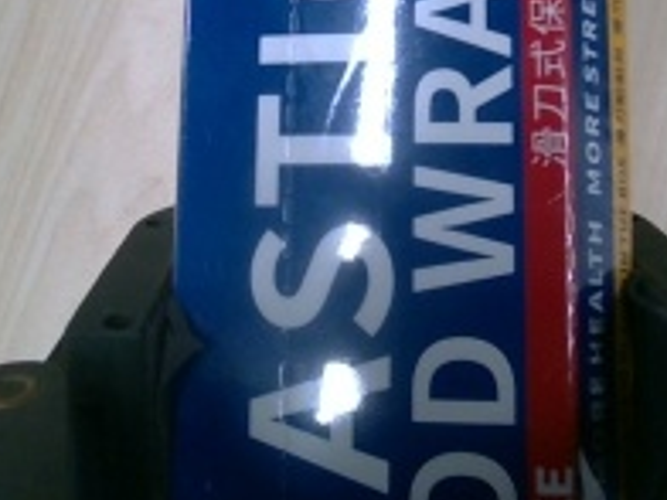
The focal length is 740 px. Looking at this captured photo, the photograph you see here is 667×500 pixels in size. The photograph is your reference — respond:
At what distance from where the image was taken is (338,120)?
82mm

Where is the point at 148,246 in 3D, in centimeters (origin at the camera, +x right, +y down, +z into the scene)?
(-2.4, -0.1, 9.4)

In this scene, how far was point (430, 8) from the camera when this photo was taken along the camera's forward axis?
82 mm

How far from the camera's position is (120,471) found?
0.077 m

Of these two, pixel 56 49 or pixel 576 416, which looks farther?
pixel 56 49

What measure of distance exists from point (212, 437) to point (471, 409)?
0.028 meters

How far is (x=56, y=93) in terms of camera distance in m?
0.219

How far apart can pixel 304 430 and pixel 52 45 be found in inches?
7.13

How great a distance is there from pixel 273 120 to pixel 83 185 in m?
0.154

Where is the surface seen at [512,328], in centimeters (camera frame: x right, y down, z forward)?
(1.9, 0.8, 7.9)

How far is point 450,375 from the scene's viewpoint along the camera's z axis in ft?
0.259

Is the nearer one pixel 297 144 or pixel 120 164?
pixel 297 144

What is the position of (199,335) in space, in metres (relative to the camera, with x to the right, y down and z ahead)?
(-0.015, 0.009, 0.083)

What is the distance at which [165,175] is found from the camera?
0.728 feet

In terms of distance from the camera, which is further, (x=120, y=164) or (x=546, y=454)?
(x=120, y=164)

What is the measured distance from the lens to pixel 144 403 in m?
0.075

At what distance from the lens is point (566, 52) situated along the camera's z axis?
0.081m

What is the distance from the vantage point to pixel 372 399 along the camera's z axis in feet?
0.261

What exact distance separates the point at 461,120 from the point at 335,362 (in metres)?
0.030

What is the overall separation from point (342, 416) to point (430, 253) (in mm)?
20
